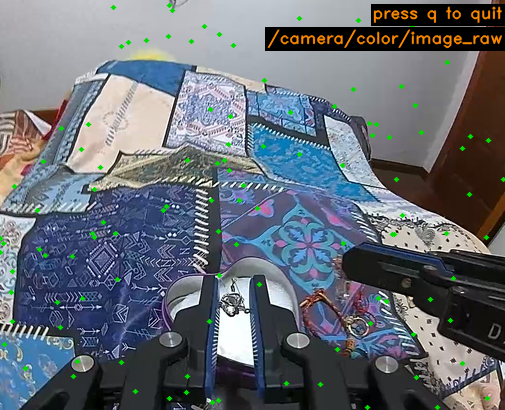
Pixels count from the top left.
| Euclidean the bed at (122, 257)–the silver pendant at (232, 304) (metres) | 0.103 |
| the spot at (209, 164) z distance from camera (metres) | 0.390 |
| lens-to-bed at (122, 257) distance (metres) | 0.225 |
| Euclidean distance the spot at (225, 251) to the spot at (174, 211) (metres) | 0.072 |
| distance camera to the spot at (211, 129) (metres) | 0.592 |
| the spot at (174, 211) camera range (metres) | 0.286 |
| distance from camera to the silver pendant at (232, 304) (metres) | 0.199 |
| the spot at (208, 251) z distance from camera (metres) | 0.251 |
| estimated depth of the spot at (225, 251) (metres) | 0.258 |
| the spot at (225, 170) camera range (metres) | 0.375 |
